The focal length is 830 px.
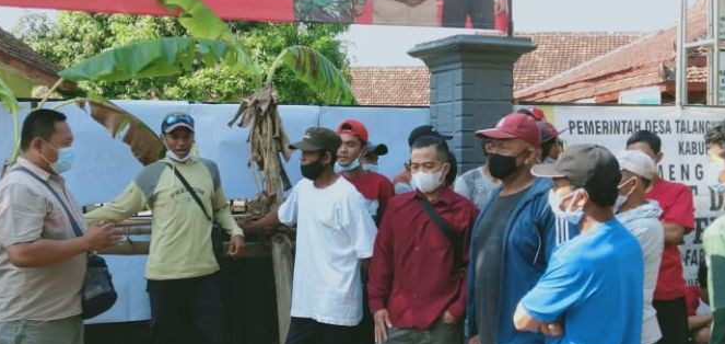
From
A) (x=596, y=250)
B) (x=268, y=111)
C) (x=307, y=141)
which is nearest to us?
(x=596, y=250)

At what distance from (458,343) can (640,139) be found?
1839 millimetres

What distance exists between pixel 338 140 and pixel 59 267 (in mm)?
1884

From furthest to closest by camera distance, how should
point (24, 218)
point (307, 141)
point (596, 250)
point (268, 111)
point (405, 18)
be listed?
1. point (405, 18)
2. point (268, 111)
3. point (307, 141)
4. point (24, 218)
5. point (596, 250)

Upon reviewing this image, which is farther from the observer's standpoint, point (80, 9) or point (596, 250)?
point (80, 9)

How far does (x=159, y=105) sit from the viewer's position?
614 centimetres

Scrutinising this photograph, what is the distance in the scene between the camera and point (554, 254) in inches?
120

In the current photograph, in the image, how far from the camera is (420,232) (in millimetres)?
4538

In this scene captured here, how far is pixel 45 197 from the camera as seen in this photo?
159 inches

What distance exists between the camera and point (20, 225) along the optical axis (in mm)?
3897

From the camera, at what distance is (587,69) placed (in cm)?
2011

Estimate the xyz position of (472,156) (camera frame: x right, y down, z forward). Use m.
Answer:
(0.84, -0.12, 6.33)

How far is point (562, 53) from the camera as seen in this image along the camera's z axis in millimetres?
34573

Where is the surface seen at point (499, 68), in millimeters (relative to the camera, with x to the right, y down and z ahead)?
(1064, -805, 6459)

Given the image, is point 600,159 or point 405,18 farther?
point 405,18

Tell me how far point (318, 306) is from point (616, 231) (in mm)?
2417

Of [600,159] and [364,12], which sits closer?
[600,159]

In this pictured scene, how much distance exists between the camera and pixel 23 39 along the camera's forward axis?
29613mm

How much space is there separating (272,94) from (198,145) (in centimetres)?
72

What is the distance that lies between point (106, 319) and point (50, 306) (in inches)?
78.6

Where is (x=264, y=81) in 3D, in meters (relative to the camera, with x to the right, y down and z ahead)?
(-0.78, -0.71, 6.52)

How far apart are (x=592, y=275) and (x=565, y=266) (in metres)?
0.09

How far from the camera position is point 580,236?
9.83 ft
